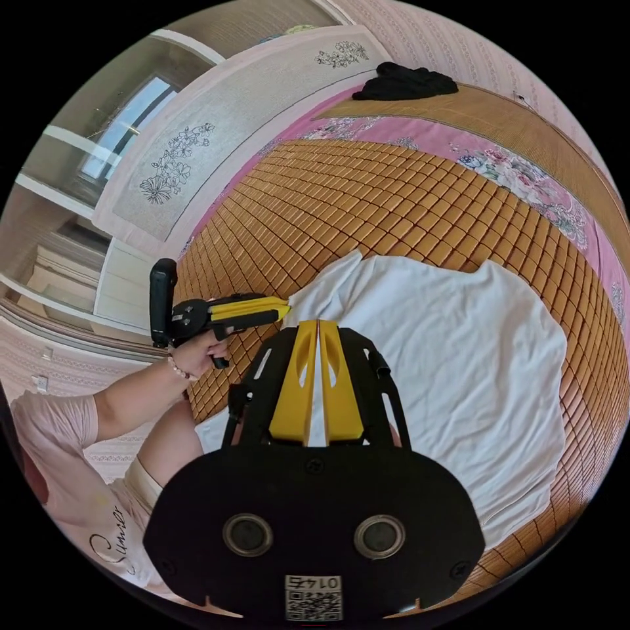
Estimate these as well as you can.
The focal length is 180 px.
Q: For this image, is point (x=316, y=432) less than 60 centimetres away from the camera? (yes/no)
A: Yes
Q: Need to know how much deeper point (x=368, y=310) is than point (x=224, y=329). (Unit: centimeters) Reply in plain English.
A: Roughly 3.4 centimetres.
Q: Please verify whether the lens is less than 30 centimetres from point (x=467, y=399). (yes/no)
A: Yes
